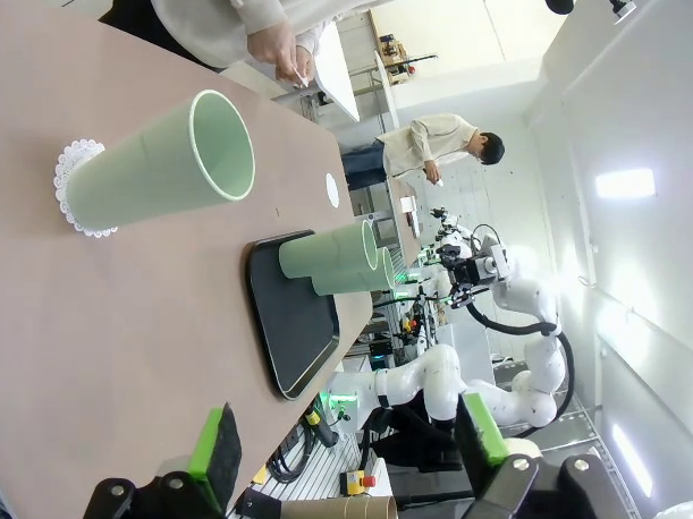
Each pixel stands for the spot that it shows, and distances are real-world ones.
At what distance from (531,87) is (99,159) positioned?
4459 millimetres

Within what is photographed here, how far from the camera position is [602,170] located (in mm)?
3118

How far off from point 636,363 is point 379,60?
366.2 centimetres

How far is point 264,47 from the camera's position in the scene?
2.039 ft

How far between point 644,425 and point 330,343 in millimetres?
3431

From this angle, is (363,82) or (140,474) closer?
(140,474)

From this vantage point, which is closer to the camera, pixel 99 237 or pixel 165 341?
pixel 99 237

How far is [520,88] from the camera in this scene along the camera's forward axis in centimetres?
381.2

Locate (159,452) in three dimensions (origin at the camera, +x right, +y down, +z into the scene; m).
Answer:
(-0.190, 0.195, 0.356)

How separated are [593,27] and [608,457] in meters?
3.954

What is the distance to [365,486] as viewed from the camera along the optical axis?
1141 millimetres

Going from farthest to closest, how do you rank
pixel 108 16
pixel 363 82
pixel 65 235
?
pixel 363 82
pixel 108 16
pixel 65 235

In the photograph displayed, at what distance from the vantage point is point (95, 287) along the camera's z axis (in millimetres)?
329

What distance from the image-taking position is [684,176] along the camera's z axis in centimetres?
195.2

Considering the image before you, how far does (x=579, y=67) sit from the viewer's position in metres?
3.030

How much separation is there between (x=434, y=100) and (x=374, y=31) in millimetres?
1085

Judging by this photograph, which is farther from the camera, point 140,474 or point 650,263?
point 650,263

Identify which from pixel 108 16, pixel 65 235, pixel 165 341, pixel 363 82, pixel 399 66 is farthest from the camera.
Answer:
pixel 399 66

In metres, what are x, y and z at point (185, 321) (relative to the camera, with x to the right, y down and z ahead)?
(-0.185, 0.071, 0.447)

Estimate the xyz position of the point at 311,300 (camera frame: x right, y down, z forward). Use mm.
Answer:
(-70, 83, 818)

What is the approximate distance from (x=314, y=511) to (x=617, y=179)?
11.101 feet

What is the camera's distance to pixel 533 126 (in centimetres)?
459.0

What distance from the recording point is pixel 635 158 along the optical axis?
253.4 centimetres
